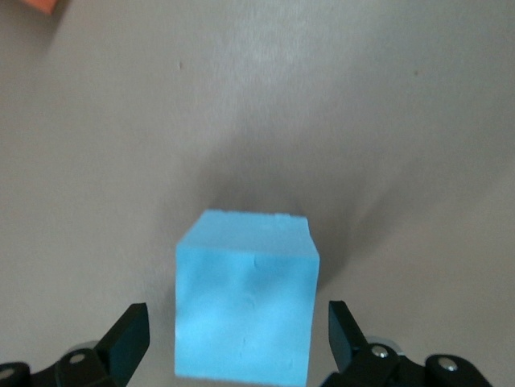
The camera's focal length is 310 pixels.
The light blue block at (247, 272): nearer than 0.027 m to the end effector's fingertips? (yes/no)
no

